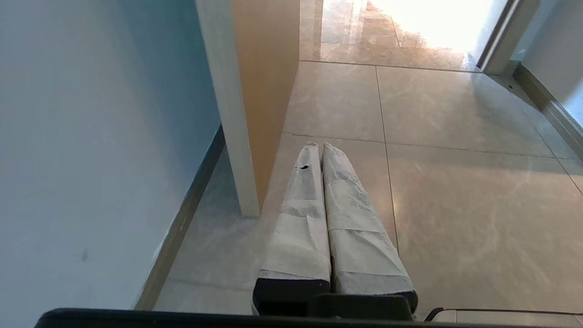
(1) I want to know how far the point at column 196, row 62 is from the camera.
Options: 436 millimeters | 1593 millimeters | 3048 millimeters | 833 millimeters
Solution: 833 millimeters
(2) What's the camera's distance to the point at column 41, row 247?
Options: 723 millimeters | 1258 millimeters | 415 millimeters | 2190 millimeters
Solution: 415 millimeters
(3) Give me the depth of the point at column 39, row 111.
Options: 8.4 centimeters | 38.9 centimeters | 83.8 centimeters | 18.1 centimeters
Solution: 38.9 centimeters
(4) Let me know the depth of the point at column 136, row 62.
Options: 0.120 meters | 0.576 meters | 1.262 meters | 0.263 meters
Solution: 0.576 meters
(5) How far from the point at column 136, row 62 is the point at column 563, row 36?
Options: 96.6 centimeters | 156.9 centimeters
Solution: 156.9 centimeters
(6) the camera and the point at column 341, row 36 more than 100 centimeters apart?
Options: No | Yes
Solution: Yes
